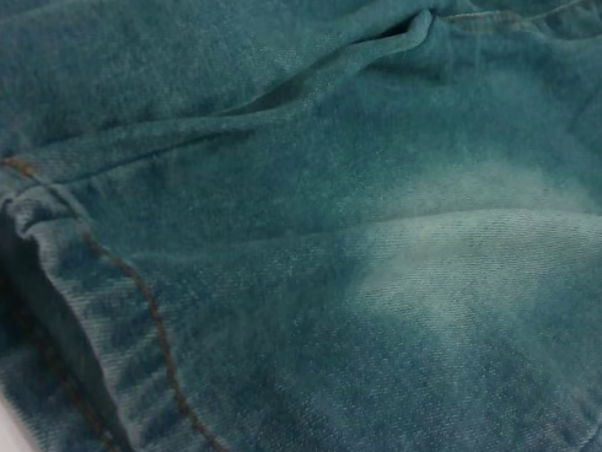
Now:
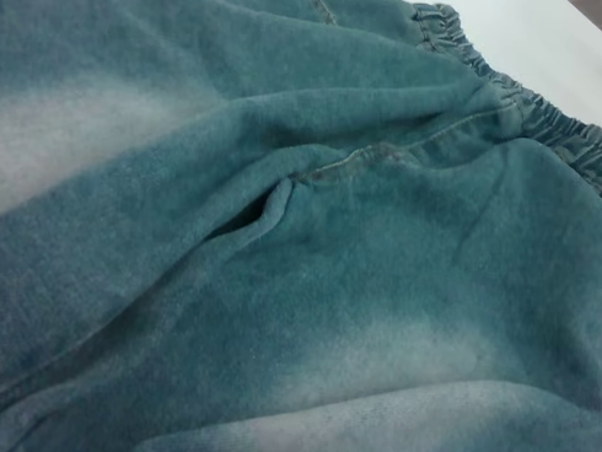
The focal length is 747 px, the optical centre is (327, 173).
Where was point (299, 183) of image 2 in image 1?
[438, 17]
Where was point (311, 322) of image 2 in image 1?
[434, 148]
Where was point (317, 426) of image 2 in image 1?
[439, 225]
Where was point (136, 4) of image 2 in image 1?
out of view
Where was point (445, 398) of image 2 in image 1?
[557, 233]
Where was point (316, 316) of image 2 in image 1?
[438, 144]
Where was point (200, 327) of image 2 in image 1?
[337, 125]
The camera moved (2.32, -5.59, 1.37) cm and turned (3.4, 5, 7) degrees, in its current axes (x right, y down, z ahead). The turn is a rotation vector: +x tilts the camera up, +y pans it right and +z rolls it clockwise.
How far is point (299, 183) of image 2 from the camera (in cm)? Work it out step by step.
Match in image 1: (438, 17)
Lens distortion: small
Corrected for the turn = (438, 17) rotated by (-3.4, -5, -7) degrees = (355, 56)
Disparity in y = 56 - 183 = -127 px
Pixels from centre = 56 - 173 = -117 px
Depth = (focal length * move down - pixels from centre * move ahead) / disparity = (747 * (-5.59) - (-117) * 1.37) / (-127) = (-4175.73 - (-160.29)) / (-127) = -4015.44 / (-127) = 31.6 cm
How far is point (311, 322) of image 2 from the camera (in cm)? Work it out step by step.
Match in image 1: (434, 148)
Lens distortion: small
Corrected for the turn = (434, 148) rotated by (-3.4, -5, -7) degrees = (367, 184)
Disparity in y = 184 - 322 = -138 px
Pixels from centre = 184 - 173 = 11 px
Depth = (focal length * move down - pixels from centre * move ahead) / disparity = (747 * (-5.59) - 11 * 1.37) / (-138) = (-4175.73 - 15.07) / (-138) = -4190.8 / (-138) = 30.4 cm
